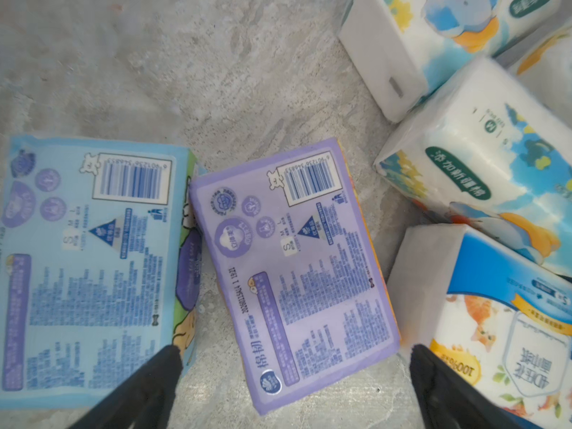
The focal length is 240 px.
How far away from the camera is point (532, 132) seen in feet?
0.408

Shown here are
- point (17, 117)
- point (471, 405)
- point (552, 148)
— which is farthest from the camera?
point (17, 117)

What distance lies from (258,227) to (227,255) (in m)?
0.023

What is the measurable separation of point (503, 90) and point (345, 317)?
0.480 feet

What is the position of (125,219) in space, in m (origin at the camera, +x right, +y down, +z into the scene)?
(-0.086, 0.003, 0.133)

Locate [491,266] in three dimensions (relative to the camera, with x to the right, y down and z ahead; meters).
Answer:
(0.125, 0.030, 0.140)

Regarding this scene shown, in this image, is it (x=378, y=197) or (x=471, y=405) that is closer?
(x=471, y=405)

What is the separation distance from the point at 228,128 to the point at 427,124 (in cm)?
14.5

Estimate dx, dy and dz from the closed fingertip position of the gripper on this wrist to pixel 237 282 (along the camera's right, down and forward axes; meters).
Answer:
(-0.032, -0.015, 0.044)

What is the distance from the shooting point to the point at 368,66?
19.8cm

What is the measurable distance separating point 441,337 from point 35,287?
0.721 ft

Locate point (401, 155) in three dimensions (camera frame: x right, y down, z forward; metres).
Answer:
(0.079, -0.037, 0.160)

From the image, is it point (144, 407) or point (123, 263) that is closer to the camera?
point (144, 407)

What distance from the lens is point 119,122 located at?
19.4 cm

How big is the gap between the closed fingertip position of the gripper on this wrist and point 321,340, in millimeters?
52

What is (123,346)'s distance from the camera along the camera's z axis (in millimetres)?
129

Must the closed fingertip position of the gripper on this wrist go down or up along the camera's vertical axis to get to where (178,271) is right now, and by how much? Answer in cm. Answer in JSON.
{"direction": "up", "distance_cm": 2.2}

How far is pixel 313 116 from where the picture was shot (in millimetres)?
208

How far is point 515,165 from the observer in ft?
0.402

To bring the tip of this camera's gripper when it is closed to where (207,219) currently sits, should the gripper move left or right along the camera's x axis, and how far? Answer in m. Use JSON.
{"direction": "left", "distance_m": 0.049}

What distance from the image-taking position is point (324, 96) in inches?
8.30

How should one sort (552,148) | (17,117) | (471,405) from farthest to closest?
(17,117), (552,148), (471,405)

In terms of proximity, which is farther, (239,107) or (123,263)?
(239,107)

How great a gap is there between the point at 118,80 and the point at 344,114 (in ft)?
0.606

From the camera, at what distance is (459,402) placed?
64 millimetres

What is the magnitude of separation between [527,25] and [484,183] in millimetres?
137

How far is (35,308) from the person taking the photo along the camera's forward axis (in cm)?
12.6
